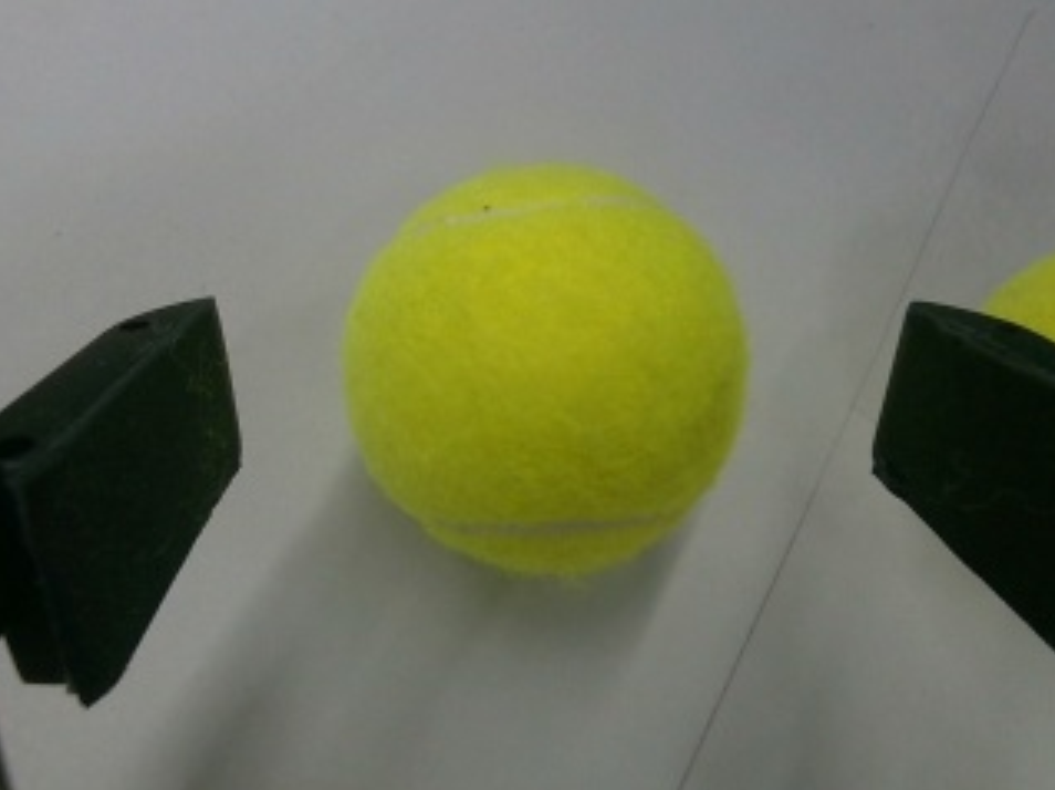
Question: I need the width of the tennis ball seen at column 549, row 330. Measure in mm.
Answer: 59 millimetres

